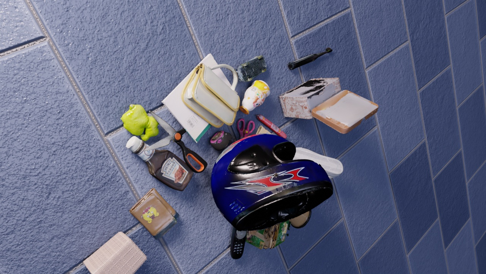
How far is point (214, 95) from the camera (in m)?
0.93
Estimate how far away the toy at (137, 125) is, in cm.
88.0
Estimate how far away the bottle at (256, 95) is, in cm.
105.6
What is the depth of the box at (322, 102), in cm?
110.6
